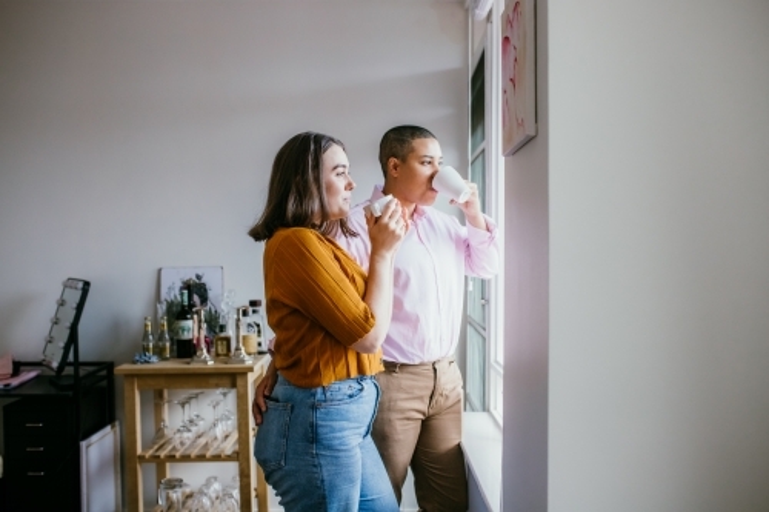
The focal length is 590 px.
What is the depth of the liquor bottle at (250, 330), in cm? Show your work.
Edge pixels: (247, 306), (250, 354)
Real size ≈ 23.9 cm
Size in the image = √((250 - 247)² + (354 - 306)²) = 48 px
Distance = focal length × real size / size in the image = 590 × 23.9 / 48 = 293.8 cm
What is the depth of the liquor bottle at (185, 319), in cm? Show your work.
Edge pixels: (181, 288), (186, 358)
Real size ≈ 33.3 cm
Size in the image = √((186 - 181)² + (358 - 288)²) = 70 px
Distance = focal length × real size / size in the image = 590 × 33.3 / 70 = 280.7 cm
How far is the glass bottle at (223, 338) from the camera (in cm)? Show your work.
Edge pixels: (221, 324), (221, 357)
Real size ≈ 15.9 cm
Size in the image = 357 - 324 = 33 px
Distance = focal length × real size / size in the image = 590 × 15.9 / 33 = 284.3 cm
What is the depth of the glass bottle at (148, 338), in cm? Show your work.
Edge pixels: (148, 316), (148, 354)
Real size ≈ 18.4 cm
Size in the image = 354 - 316 = 38 px
Distance = focal length × real size / size in the image = 590 × 18.4 / 38 = 285.7 cm
